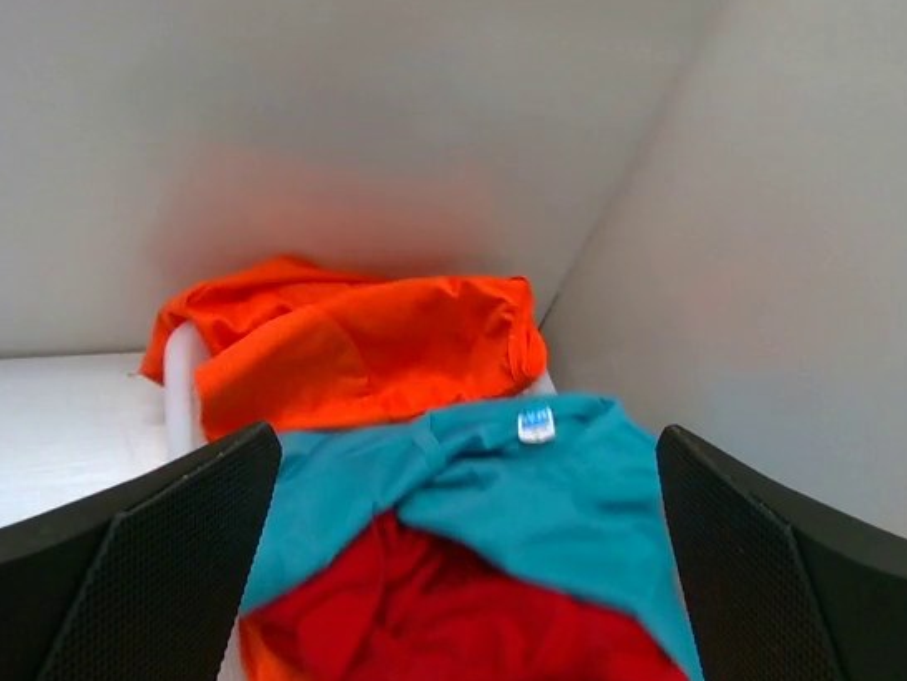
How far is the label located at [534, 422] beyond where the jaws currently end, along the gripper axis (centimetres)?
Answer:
Around 17.2 centimetres forward.
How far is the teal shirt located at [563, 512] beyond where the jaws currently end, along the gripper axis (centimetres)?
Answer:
Around 10.1 centimetres forward.
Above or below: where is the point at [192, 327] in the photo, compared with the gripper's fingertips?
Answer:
The point at [192, 327] appears above the gripper's fingertips in the photo.
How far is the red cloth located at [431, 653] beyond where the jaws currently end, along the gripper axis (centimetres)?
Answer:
Around 2.3 centimetres forward.
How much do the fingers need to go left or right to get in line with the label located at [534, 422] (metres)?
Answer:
Probably 0.034 metres right.
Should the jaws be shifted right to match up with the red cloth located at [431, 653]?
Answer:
no
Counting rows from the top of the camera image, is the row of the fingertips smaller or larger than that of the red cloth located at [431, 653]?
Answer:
The row number is smaller for the fingertips.
